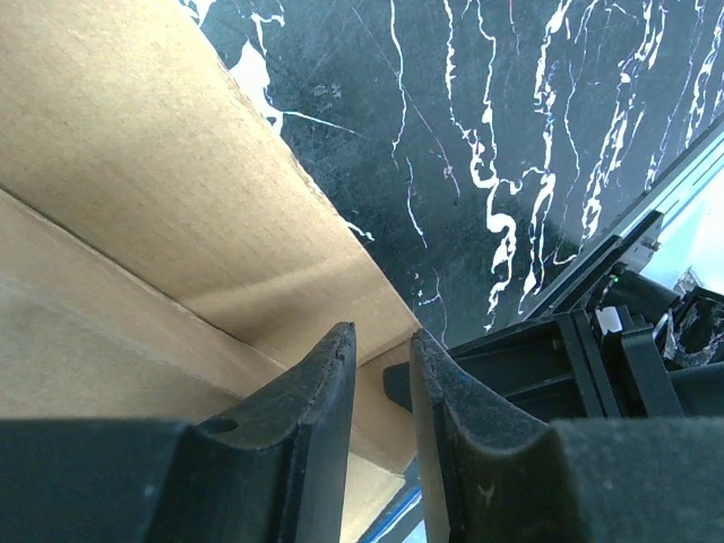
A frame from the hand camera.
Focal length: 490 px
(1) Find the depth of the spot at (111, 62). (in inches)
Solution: 4.3 inches
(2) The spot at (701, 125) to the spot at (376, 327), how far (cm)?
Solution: 41.7 centimeters
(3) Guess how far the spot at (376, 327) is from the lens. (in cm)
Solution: 21.6 centimeters
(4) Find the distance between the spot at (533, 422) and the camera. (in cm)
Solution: 7.6 centimeters
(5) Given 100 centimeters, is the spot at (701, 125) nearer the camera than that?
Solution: yes
